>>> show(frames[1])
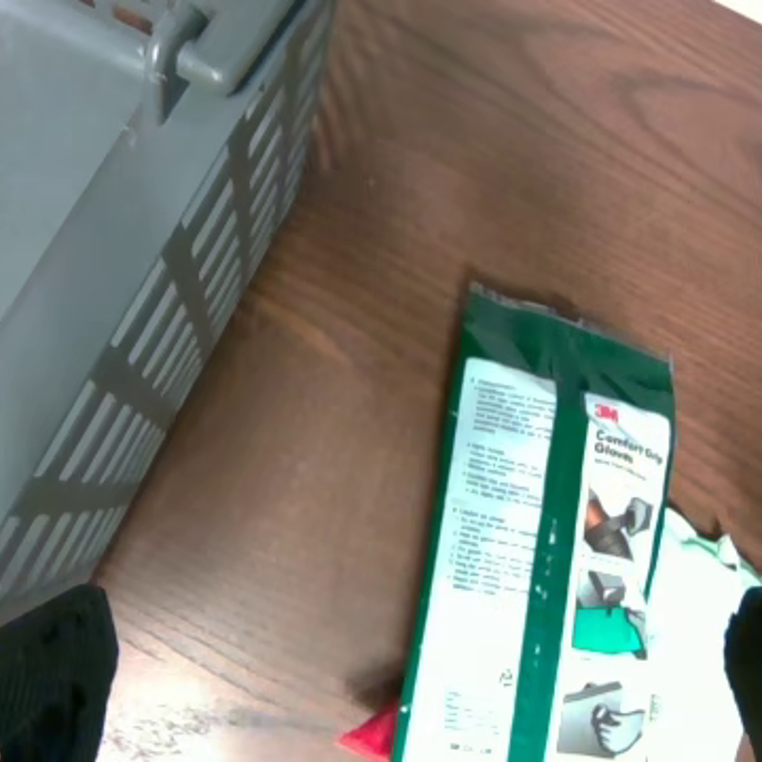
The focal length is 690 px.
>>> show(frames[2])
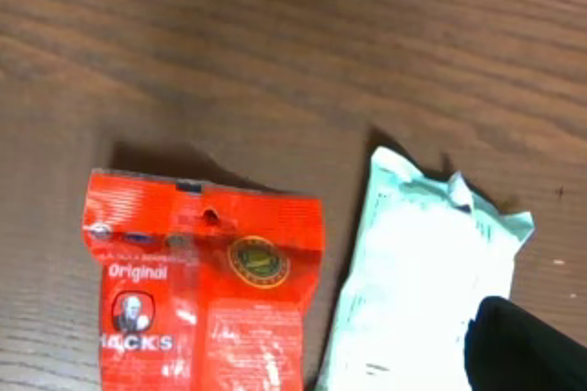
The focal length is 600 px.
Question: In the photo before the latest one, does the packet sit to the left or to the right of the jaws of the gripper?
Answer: right

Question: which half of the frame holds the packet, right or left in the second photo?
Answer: left

